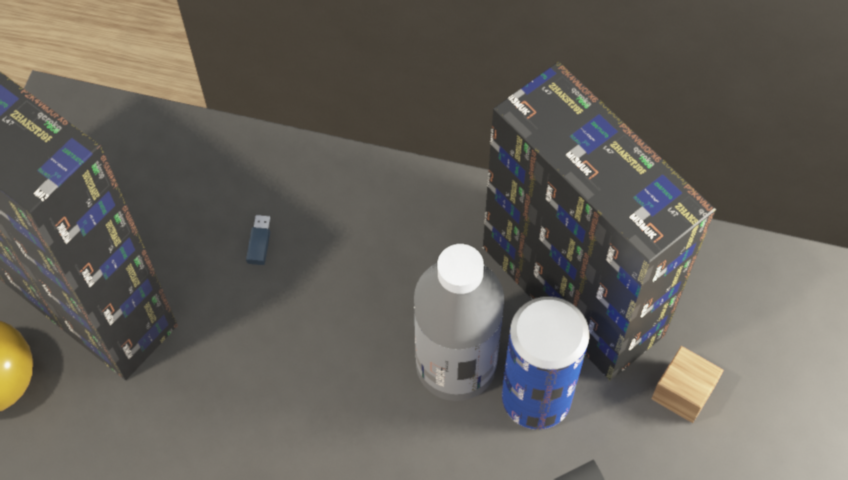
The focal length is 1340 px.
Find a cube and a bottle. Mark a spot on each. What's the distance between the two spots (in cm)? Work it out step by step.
Cube: pixel (686, 384), depth ~ 99.2 cm
Bottle: pixel (457, 324), depth ~ 90.9 cm
Offset in the image plane ~ 17.9 cm
Depth offset = 99.2 - 90.9 = 8.3 cm
Distance = sqrt(offset in the image plane**2 + depth offset**2) = sqrt(17.9**2 + 8.3**2) = 19.7 cm
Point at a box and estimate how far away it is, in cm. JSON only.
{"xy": [590, 215], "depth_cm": 87.4}
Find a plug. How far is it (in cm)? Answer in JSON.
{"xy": [259, 241], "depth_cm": 107.8}
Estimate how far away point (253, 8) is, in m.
1.498
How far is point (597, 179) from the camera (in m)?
0.871
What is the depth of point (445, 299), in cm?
90.0
